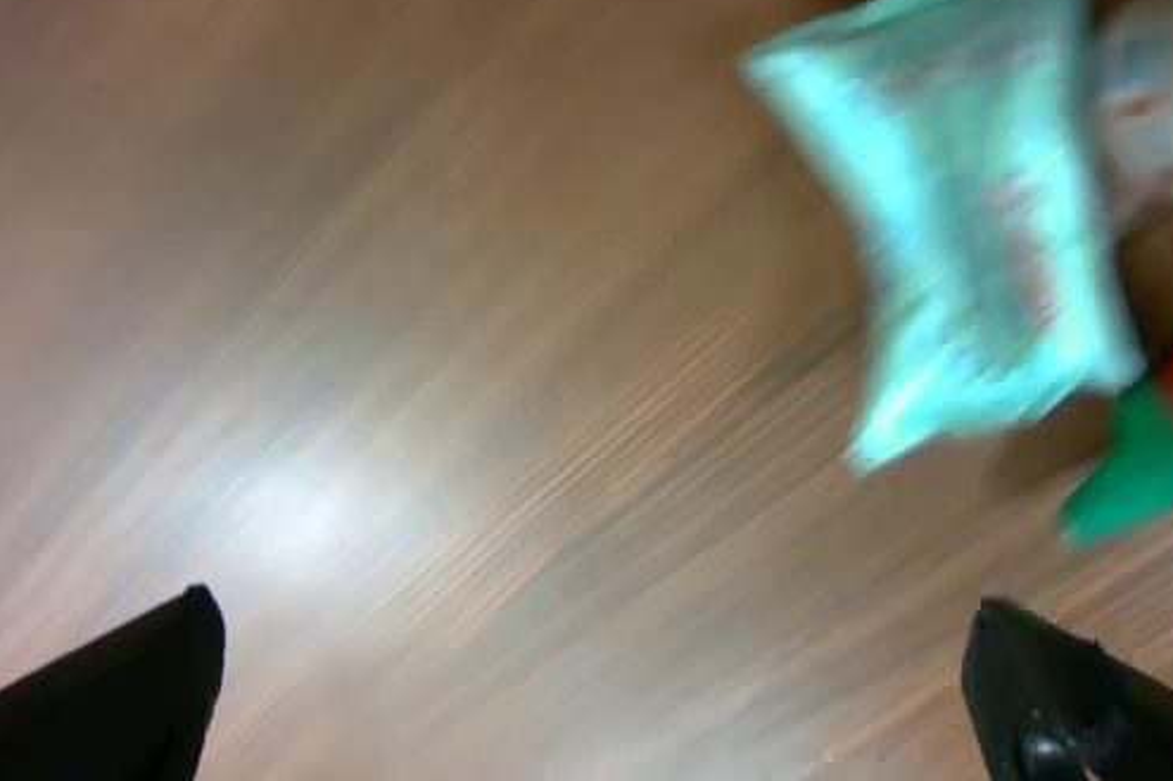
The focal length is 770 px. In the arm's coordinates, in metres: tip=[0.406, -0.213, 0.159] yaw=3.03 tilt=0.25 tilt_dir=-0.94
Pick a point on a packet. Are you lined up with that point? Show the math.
Packet: pixel (920, 89)
Going straight down, the gripper lands at: (683, 336)
Offset right in the image ~ 0.059 m
Offset up in the image ~ 0.075 m
Image right, in the arm's axes = (cos(yaw), sin(yaw)) = (cos(3.03), sin(3.03)) = (-0.994, 0.111)
Image up, in the arm's axes = (-sin(yaw), cos(yaw)) = (-0.111, -0.994)
Move = offset right * image right + offset up * image up = 0.059 * (-0.994, 0.111) + 0.075 * (-0.111, -0.994) = (-0.067, -0.068) m
Target = tip + move = (0.406, -0.213) + (-0.067, -0.068) = (0.339, -0.281) m
Length of the move = sqrt((-0.067)**2 + (-0.068)**2) = 0.095 m
Lined up (within 0.02 m)? 0.095 >= 0.02, so no
